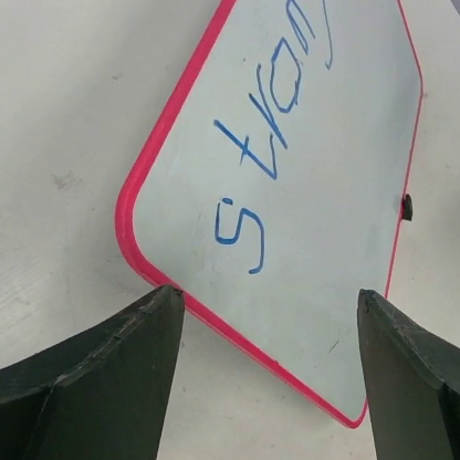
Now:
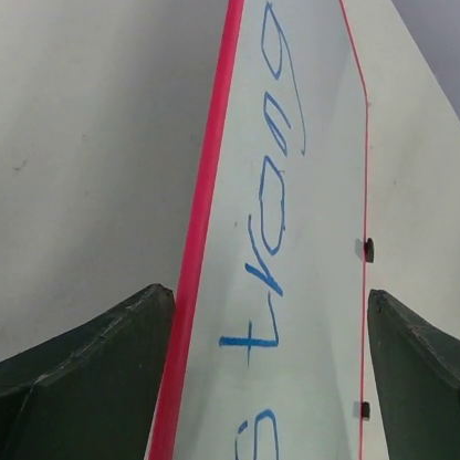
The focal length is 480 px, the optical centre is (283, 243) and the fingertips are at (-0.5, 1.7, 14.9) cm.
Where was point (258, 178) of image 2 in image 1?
[272, 47]
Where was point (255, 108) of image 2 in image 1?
[277, 0]
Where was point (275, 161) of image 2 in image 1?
[294, 50]
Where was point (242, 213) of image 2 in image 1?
[252, 58]
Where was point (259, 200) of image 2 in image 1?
[271, 62]
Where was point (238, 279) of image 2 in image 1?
[238, 98]
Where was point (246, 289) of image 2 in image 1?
[245, 110]
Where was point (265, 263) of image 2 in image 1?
[271, 110]
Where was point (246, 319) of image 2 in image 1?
[243, 131]
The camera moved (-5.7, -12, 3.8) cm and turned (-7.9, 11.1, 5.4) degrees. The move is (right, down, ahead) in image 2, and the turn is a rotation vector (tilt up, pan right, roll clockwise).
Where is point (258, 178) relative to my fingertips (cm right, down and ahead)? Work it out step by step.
Same point in image 1: (272, 47)
Lens distortion: small
Without the rotation = (272, 47) rotated by (7.9, -11.1, -5.4) degrees = (149, -36)
Shift in y = -36 - 178 = -214 px
Pixels from centre = -36 - 243 = -279 px
Depth = (focal length · move down - pixels from centre · move ahead) / shift = (480 · (-12) - (-279) · 3.8) / (-214) = (-5760 - (-1060.2)) / (-214) = -4699.8 / (-214) = 22.0 cm
Right of the camera = (x - centre x) · depth / focal length = (258 - 283) · 22.0 / 480 = -1.1 cm
Down from the camera = (y - centre y) · depth / focal length = (178 - 243) · 22.0 / 480 = -3.0 cm
From the fingertips = (right, down, depth) - fingertips = (-1.1, -3.0, 22.0) - (-0.5, 1.7, 14.9) = (-0.6, -4.7, 7.1) cm
If I closed now, would that point be between the fingertips? no
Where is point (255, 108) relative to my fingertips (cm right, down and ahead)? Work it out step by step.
Same point in image 1: (277, 0)
Lens distortion: small
Without the rotation = (277, 0) rotated by (7.9, -11.1, -5.4) degrees = (149, -92)
Shift in y = -92 - 108 = -200 px
Pixels from centre = -92 - 243 = -335 px
Depth = (focal length · move down - pixels from centre · move ahead) / shift = (480 · (-12) - (-335) · 3.8) / (-200) = (-5760 - (-1273)) / (-200) = -4487 / (-200) = 22.4 cm
Right of the camera = (x - centre x) · depth / focal length = (255 - 283) · 22.4 / 480 = -1.3 cm
Down from the camera = (y - centre y) · depth / focal length = (108 - 243) · 22.4 / 480 = -6.3 cm
From the fingertips = (right, down, depth) - fingertips = (-1.3, -6.3, 22.4) - (-0.5, 1.7, 14.9) = (-0.8, -8.0, 7.5) cm
If I closed now, would that point be between the fingertips? no
